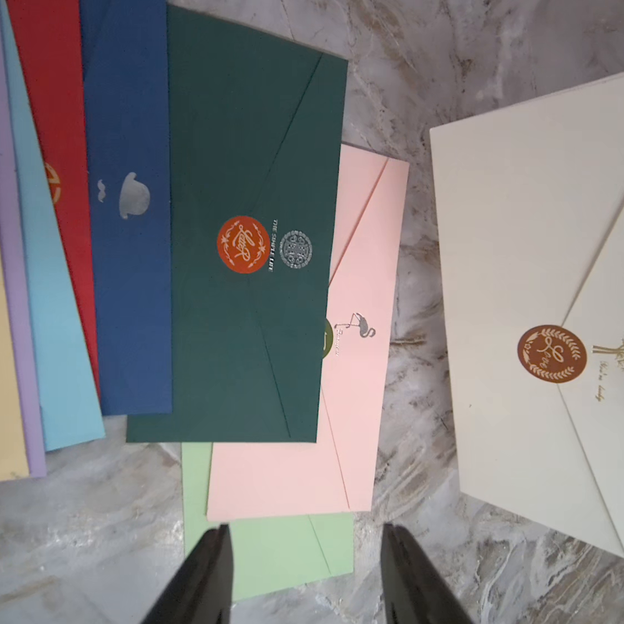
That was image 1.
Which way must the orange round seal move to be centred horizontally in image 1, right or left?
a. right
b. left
b
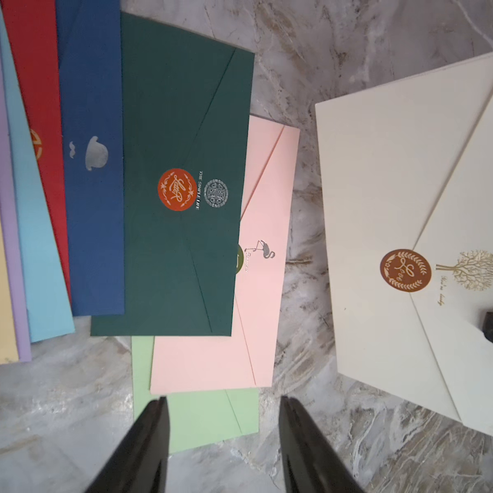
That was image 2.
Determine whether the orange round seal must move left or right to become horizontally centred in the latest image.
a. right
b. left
b
